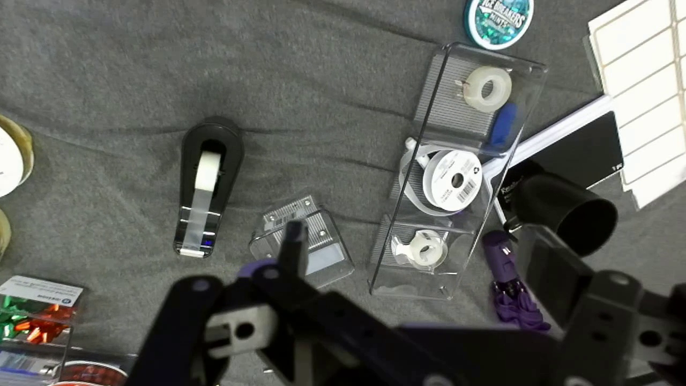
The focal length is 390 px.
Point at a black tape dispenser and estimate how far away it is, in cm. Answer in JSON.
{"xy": [209, 187], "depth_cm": 43.4}
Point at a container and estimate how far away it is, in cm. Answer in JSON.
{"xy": [471, 141], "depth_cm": 53.7}
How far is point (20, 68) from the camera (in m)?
0.410
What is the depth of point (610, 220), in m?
0.463
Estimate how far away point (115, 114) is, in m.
0.444
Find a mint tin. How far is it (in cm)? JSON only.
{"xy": [498, 22], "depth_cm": 45.6}
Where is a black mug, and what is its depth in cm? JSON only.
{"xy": [567, 209], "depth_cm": 45.3}
